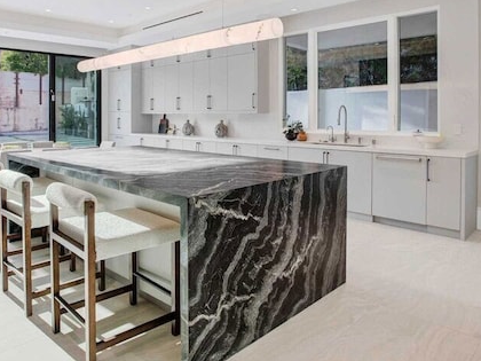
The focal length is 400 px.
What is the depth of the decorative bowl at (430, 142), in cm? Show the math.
Edges: (414, 138), (443, 139)
Real span ≈ 32.2 cm
Span in the image = √((443 - 414)² + (139 - 138)²) = 29 px
Depth = focal length · real span / span in the image = 400 · 32.2 / 29 = 444.1 cm
